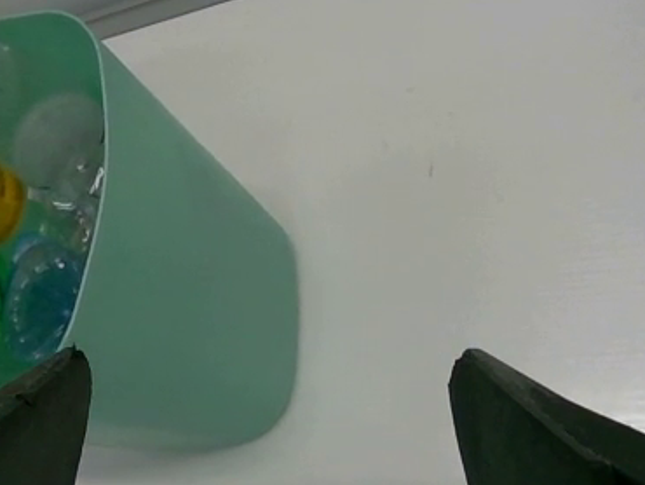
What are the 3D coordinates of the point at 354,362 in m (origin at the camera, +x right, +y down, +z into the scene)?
(0.022, 0.085, 0.489)

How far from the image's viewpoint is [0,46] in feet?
1.064

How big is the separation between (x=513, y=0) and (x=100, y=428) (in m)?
0.434

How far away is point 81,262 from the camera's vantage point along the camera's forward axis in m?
0.317

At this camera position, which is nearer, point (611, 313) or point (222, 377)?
point (222, 377)

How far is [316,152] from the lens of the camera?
560 mm

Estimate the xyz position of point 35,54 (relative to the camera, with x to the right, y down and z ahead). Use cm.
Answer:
(-14.7, -9.6, 34.5)

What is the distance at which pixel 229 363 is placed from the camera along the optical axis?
392 mm

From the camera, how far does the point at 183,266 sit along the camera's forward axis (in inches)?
13.43

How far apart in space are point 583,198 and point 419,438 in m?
0.195

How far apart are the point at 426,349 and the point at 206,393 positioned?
0.166 meters

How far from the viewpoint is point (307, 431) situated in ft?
1.590

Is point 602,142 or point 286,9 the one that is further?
point 286,9

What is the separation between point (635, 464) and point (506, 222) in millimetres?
411

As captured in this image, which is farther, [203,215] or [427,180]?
[427,180]

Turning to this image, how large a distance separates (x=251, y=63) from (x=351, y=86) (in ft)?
0.342

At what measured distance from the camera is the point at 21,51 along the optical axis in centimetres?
34.2

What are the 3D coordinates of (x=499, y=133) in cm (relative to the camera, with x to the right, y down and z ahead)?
(12.8, -7.9, 50.8)

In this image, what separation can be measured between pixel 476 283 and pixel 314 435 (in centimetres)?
15.5

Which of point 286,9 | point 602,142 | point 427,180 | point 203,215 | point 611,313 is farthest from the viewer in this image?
point 286,9

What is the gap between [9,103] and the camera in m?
0.340

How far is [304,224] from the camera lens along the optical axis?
21.30 inches

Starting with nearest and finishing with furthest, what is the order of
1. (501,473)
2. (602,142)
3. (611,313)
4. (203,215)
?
(501,473) < (203,215) < (611,313) < (602,142)
